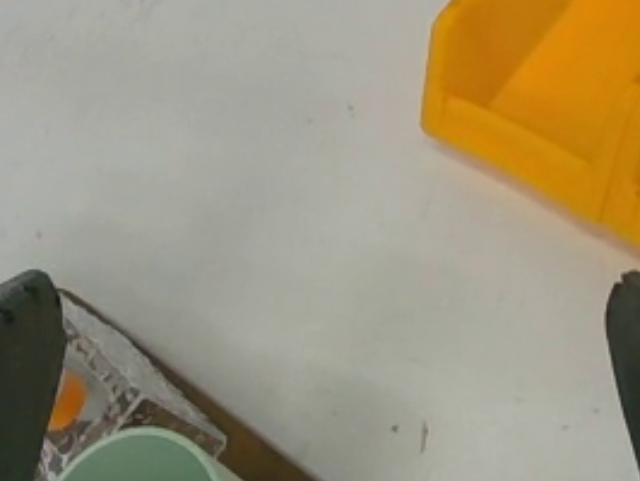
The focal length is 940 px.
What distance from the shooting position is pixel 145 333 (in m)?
0.575

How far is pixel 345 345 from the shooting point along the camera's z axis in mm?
515

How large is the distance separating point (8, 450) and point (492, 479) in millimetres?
358

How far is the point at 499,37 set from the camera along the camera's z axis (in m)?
0.517

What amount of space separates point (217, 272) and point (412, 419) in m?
0.160

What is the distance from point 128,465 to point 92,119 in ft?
1.209

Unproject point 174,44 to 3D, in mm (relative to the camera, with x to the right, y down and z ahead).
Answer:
(-106, -144, 683)

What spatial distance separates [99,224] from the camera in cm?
63.1

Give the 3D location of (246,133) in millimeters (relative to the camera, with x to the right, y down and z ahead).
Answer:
(-48, -71, 614)

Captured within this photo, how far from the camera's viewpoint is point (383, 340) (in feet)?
1.663

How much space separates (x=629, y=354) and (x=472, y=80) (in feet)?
1.288

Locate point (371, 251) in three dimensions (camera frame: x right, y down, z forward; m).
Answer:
(0.030, 0.006, 0.534)

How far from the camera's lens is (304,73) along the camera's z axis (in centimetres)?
61.5

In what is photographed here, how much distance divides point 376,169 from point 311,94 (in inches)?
3.20

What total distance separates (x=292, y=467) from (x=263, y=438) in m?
0.044

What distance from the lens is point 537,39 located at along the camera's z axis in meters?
0.540

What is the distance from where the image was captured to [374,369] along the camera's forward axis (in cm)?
50.2

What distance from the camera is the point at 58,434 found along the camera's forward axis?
0.430 meters
